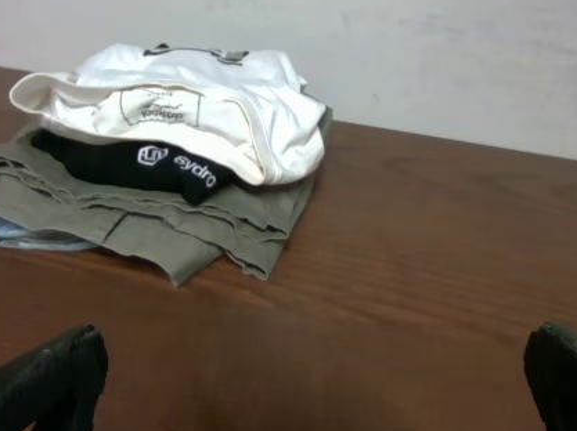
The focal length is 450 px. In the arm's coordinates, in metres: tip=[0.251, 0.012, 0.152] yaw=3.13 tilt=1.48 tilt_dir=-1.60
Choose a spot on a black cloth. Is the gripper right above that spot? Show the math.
Black cloth: pixel (151, 166)
Where the gripper would land: below the picture
Gap right in the picture ≈ -0.110 m
Gap up in the picture ≈ 0.228 m
Picture right, in the arm's axes = (cos(yaw), sin(yaw)) = (cos(3.13), sin(3.13)) = (-1.000, 0.012)
Picture up, in the arm's axes = (-sin(yaw), cos(yaw)) = (-0.012, -1.000)
Move = gap right * picture right + gap up * picture up = -0.110 * (-1.000, 0.012) + 0.228 * (-0.012, -1.000) = (0.107, -0.229) m
Target = tip + move = (0.251, 0.012) + (0.107, -0.229) = (0.358, -0.217) m
Length of the move = sqrt(0.107^2 + (-0.229)^2) = 0.253 m
Lined up (within 0.02 m)? 0.253 >= 0.02, so no
